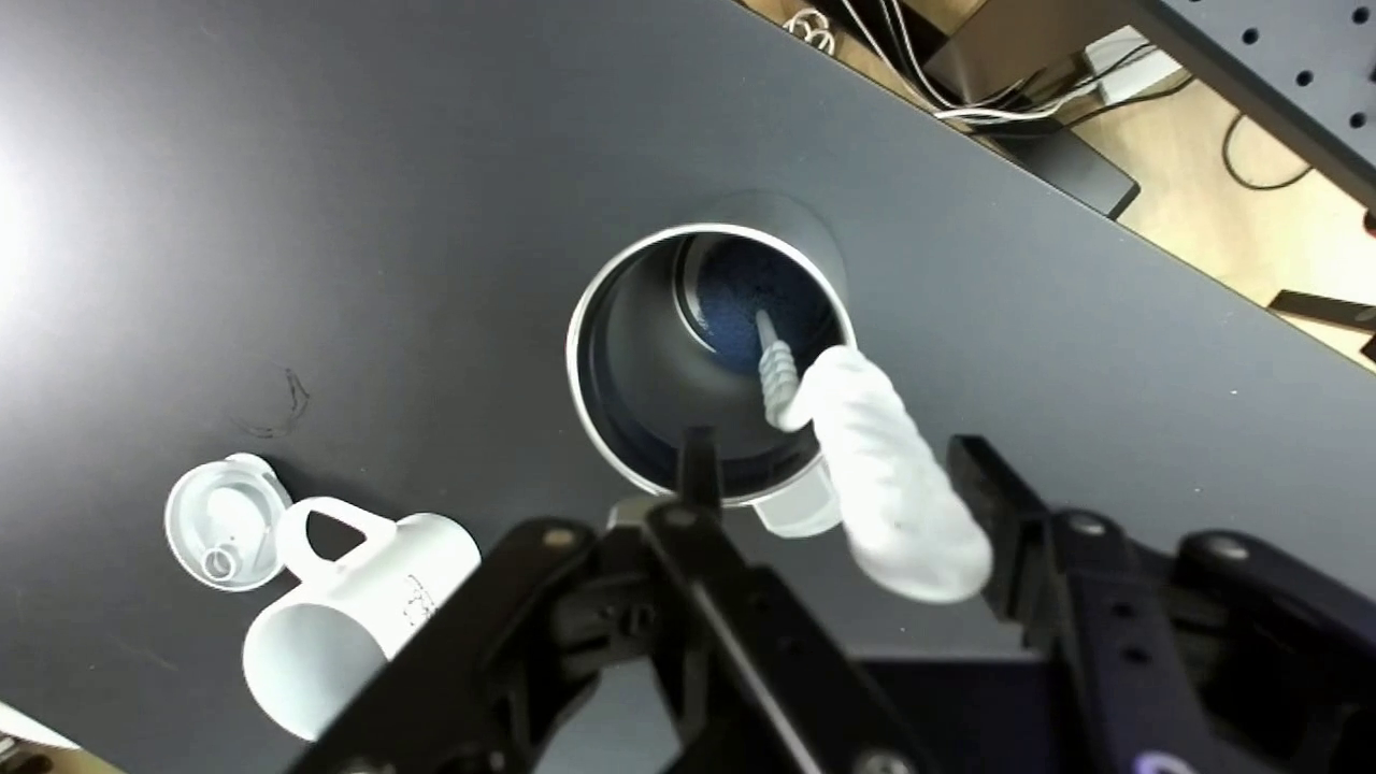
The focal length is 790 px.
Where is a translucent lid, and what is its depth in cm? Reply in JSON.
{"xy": [227, 501], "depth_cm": 51.5}
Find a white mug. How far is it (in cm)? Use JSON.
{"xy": [327, 635], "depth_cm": 44.4}
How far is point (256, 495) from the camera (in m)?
0.51
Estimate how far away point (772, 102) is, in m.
0.42
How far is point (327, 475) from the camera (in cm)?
51.6
